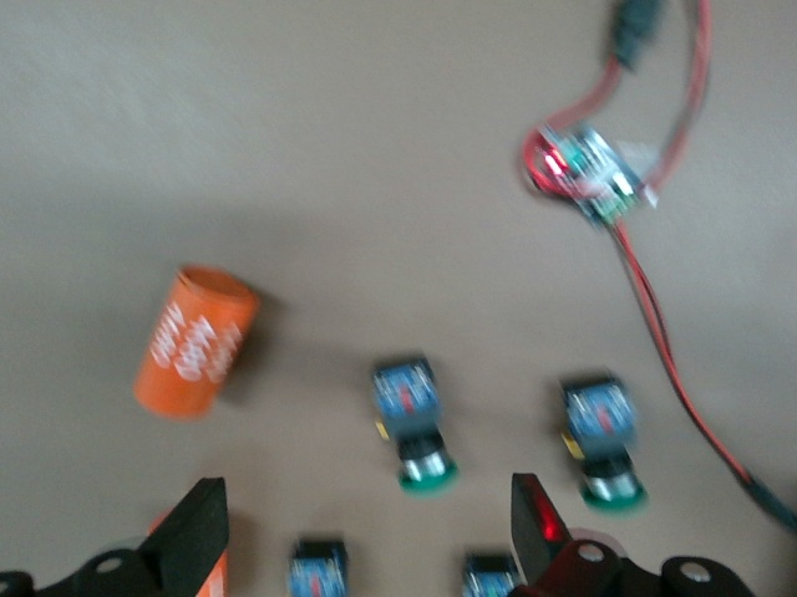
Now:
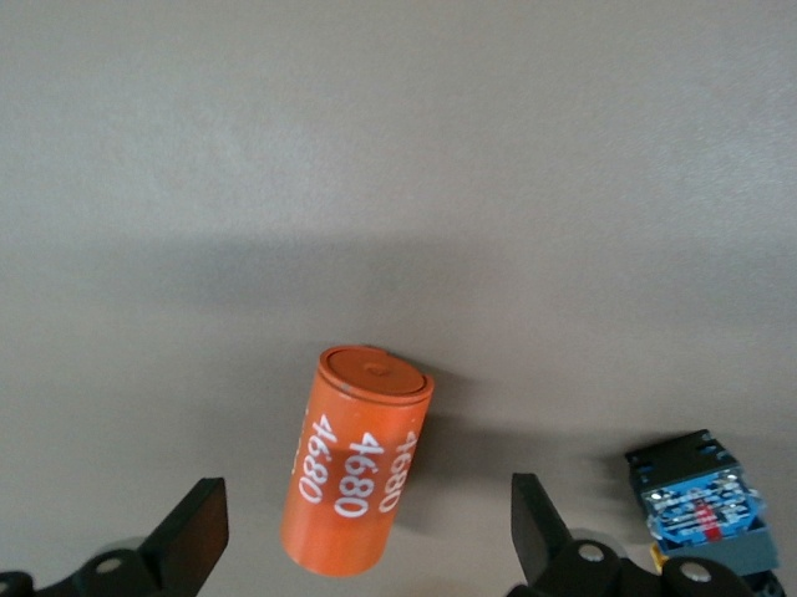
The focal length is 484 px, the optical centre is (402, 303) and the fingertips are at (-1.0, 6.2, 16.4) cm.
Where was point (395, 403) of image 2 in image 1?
[227, 300]
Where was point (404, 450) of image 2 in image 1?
[229, 337]
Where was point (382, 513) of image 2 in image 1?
[210, 379]
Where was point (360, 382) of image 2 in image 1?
[205, 284]
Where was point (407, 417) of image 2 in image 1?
[235, 312]
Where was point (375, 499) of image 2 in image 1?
[205, 367]
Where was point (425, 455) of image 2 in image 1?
[248, 353]
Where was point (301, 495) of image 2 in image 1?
[153, 356]
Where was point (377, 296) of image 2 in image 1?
[231, 237]
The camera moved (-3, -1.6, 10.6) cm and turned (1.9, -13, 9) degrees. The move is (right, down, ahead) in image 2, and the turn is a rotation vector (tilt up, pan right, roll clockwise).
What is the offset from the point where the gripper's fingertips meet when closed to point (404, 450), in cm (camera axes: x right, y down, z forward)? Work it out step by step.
In image 1: (229, 337)
Lens distortion: small
Without the rotation = (229, 337) rotated by (-1.9, 13, -9) degrees = (353, 368)
Disparity in y = 368 − 450 = -82 px
Pixels from centre = 368 − 303 = 65 px
Depth = (focal length × move down − pixels from centre × move ahead) ÷ disparity = (484 × (-1.6) − 65 × 10.6) ÷ (-82) = (-774.4 − 689) ÷ (-82) = -1463.4 ÷ (-82) = 17.8 cm
Right of the camera = (x − centre x) × depth ÷ focal length = (404 − 402) × 17.8 ÷ 484 = 0.1 cm
Down from the camera = (y − centre y) × depth ÷ focal length = (450 − 303) × 17.8 ÷ 484 = 5.4 cm
Offset = (right, down, depth) − fingertips = (0.1, 5.4, 17.8) − (-1.0, 6.2, 16.4) = (1.1, -0.8, 1.4) cm
Between the fingers? maybe
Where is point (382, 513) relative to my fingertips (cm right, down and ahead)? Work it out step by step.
In image 1: (210, 379)
Lens distortion: small
Without the rotation = (210, 379) rotated by (-1.9, 13, -9) degrees = (342, 410)
Disparity in y = 410 − 513 = -103 px
Pixels from centre = 410 − 303 = 107 px
Depth = (focal length × move down − pixels from centre × move ahead) ÷ disparity = (484 × (-1.6) − 107 × 10.6) ÷ (-103) = (-774.4 − 1134.2) ÷ (-103) = -1908.6 ÷ (-103) = 18.5 cm
Right of the camera = (x − centre x) × depth ÷ focal length = (382 − 402) × 18.5 ÷ 484 = -0.8 cm
Down from the camera = (y − centre y) × depth ÷ focal length = (513 − 303) × 18.5 ÷ 484 = 8.0 cm
Offset = (right, down, depth) − fingertips = (-0.8, 8.0, 18.5) − (-1.0, 6.2, 16.4) = (0.2, 1.8, 2.1) cm
Between the fingers? no
